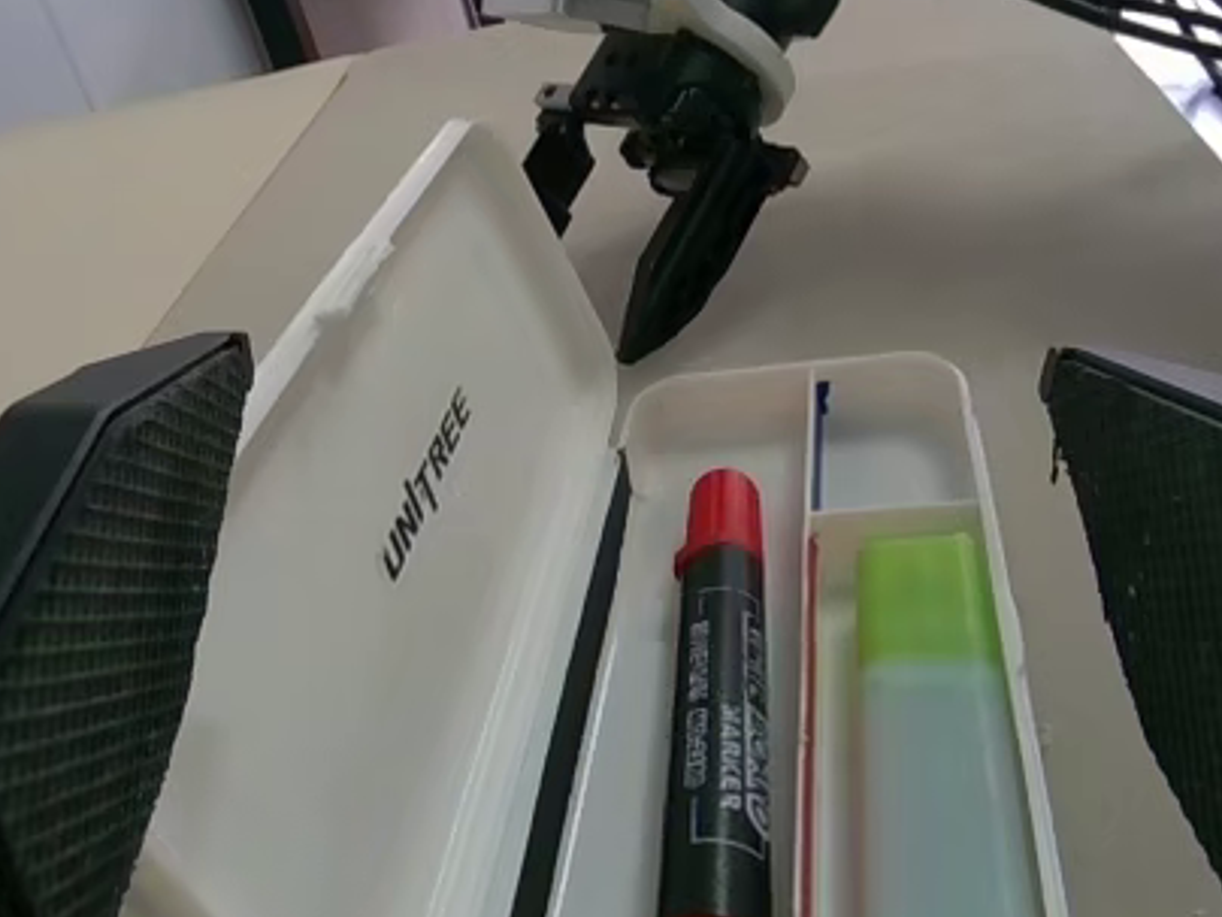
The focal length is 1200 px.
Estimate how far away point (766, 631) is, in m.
0.246
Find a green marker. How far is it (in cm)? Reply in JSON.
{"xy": [927, 785], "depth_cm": 20.4}
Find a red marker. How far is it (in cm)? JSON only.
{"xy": [718, 776], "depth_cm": 20.8}
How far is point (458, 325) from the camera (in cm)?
27.0
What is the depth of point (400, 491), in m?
0.229
